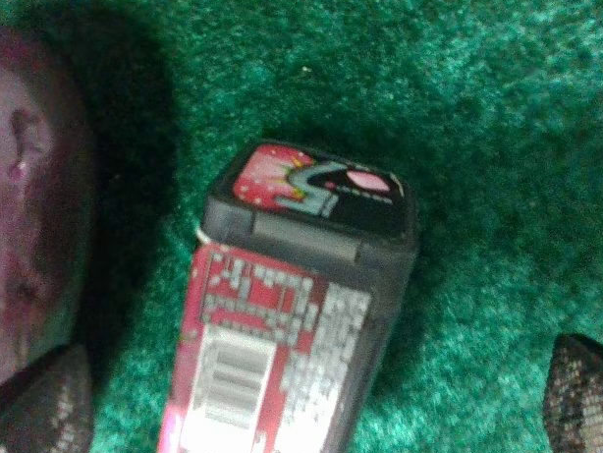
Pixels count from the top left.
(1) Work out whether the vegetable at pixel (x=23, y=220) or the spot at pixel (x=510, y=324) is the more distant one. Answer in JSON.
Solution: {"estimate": "spot at pixel (x=510, y=324)"}
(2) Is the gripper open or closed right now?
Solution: The gripper is open, with its two fingers spread wide apart.
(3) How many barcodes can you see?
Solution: There is one barcode in view.
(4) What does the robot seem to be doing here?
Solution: It seems to be reaching toward the small red and black container, perhaps to pick it up.
